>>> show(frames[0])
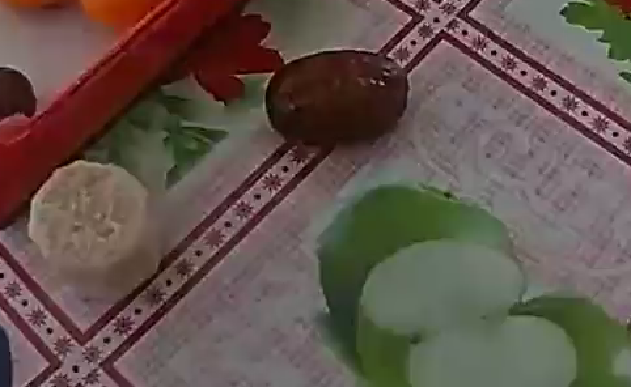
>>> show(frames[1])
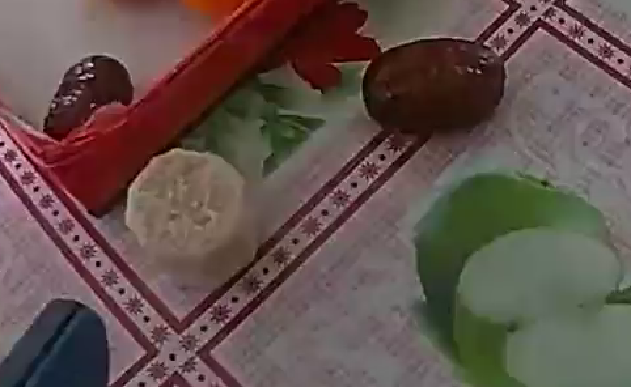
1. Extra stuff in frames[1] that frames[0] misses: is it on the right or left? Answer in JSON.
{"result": "left"}
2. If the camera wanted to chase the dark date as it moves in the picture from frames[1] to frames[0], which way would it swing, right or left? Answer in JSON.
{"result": "left"}
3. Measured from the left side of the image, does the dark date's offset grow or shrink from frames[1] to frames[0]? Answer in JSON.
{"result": "shrink"}
